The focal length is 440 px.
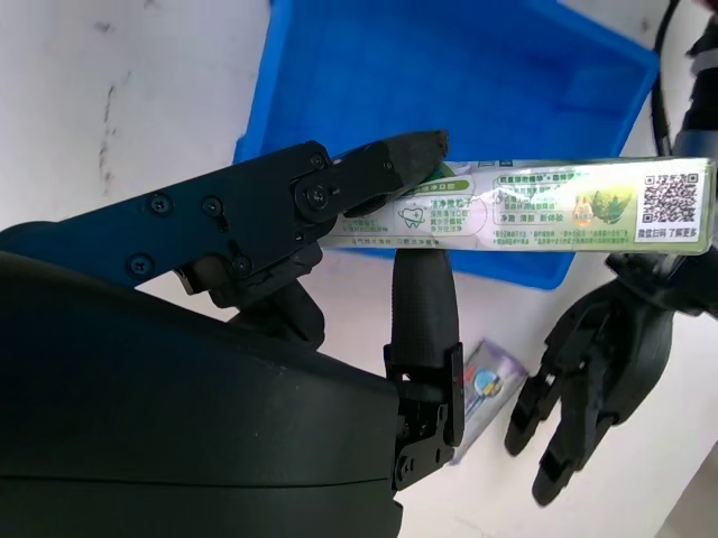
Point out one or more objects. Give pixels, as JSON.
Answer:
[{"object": "box", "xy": [561, 206]}]

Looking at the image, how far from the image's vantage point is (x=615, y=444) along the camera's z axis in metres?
0.54

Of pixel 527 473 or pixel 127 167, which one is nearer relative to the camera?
pixel 127 167

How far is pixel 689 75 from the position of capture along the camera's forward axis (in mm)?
382

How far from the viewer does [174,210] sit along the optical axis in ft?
0.24

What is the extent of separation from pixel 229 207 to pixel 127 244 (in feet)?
0.06

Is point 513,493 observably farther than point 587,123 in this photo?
Yes

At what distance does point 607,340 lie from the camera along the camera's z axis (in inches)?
12.63

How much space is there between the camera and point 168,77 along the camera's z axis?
0.881 feet

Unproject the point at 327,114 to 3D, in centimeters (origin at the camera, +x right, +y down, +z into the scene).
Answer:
(-2.9, -10.9, 30.8)

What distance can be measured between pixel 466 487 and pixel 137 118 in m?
0.47

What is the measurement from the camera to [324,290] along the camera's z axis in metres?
0.35

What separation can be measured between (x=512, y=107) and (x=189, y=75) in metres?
0.24

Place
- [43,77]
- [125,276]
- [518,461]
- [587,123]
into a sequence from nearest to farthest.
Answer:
[125,276], [43,77], [587,123], [518,461]

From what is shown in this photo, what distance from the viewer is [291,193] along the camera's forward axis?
8.8 centimetres

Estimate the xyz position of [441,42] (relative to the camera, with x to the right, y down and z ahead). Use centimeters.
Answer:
(5.2, -16.3, 31.4)

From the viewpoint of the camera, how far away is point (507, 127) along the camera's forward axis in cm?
35.2

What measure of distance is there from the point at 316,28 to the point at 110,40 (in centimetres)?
12.4
